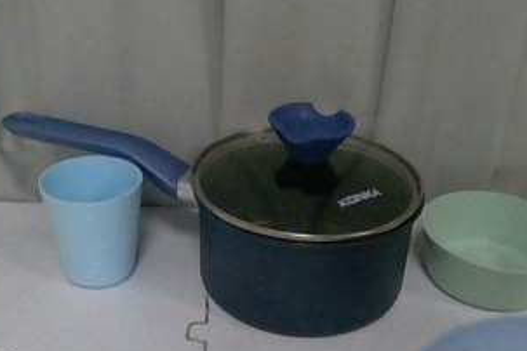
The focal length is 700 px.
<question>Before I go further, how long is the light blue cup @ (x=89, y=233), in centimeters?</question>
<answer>Roughly 10.3 centimeters at its longest.</answer>
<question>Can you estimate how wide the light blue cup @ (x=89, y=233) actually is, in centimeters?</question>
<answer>Around 6.4 centimeters, I'd say.</answer>
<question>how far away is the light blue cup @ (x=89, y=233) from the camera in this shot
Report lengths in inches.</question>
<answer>I'd estimate 19.8 inches.</answer>
